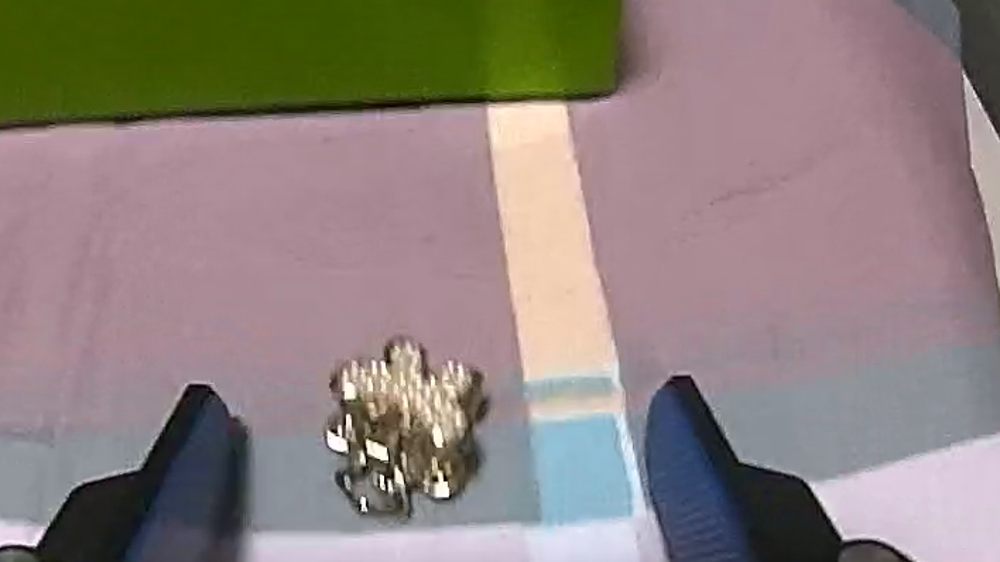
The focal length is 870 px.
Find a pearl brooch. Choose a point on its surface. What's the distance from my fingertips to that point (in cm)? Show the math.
Where the fingertips would meet: pixel (446, 419), depth ≈ 12.9 cm
Pearl brooch: pixel (404, 427), depth ≈ 11.7 cm
Forward = object depth - fingertip depth = 11.7 - 12.9 = -1.2 cm
Right of the fingertips ≈ -0.6 cm
Down from the fingertips ≈ -0.2 cm
Straight-line distance = sqrt(forward^2 + right^2 + down^2) = sqrt((-1.2)^2 + (-0.6)^2 + (-0.2)^2) = 1.4 cm
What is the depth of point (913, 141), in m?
0.153
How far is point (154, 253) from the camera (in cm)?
14.7
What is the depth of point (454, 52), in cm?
15.6
